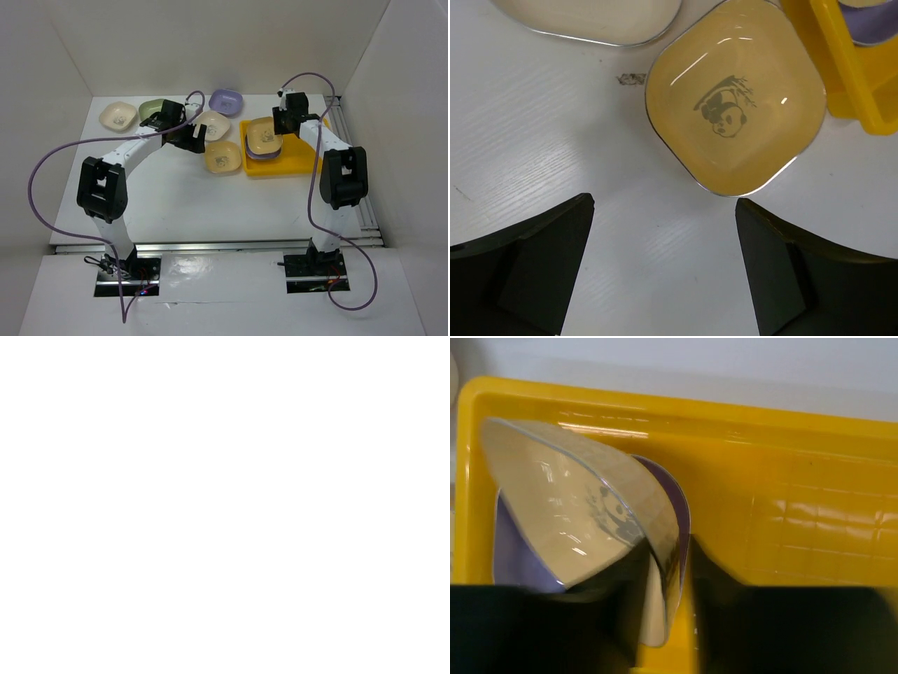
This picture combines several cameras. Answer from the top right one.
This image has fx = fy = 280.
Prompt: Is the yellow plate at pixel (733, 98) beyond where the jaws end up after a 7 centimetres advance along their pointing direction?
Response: Yep.

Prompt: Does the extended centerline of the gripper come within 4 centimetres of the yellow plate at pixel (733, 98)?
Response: Nope.

